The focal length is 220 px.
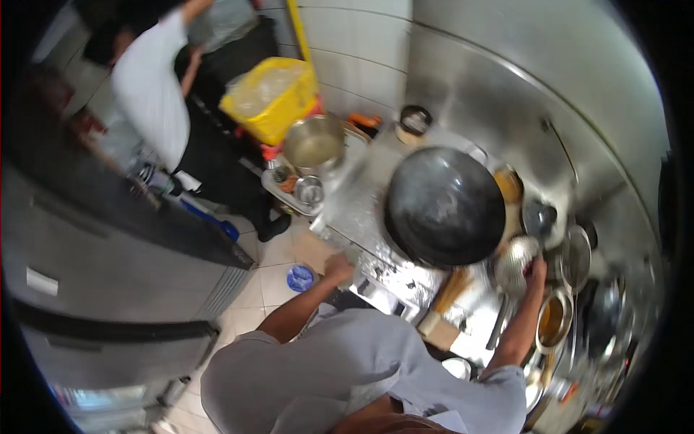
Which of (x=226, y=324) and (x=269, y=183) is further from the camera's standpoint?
(x=226, y=324)

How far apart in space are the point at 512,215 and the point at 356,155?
750 mm

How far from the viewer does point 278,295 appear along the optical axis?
4.792 ft

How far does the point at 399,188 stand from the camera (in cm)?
69.2

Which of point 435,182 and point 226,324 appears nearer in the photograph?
point 435,182

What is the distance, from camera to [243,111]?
0.885 meters

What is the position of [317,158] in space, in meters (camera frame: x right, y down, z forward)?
(-0.094, -0.219, 1.004)

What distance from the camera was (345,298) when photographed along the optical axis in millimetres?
1389

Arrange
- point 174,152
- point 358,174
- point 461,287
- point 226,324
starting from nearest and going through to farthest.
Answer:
point 174,152, point 461,287, point 358,174, point 226,324

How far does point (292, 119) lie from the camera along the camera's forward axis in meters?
0.981

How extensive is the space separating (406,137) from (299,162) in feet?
1.640

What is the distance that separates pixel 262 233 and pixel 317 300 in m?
1.184

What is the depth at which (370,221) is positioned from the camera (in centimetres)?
85.2

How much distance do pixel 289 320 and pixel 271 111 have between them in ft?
2.636

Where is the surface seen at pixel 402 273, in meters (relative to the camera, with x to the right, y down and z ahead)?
(0.243, 0.252, 0.777)

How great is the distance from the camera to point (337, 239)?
0.848 meters

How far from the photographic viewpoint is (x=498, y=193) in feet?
2.314

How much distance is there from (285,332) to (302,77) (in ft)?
3.166

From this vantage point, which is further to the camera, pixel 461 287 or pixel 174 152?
pixel 461 287

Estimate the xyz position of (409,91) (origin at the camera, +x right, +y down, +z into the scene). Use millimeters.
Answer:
(340, -547, 918)

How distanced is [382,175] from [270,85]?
644 mm

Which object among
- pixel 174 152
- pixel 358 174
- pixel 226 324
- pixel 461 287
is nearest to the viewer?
pixel 174 152

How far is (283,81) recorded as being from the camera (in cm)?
83.8
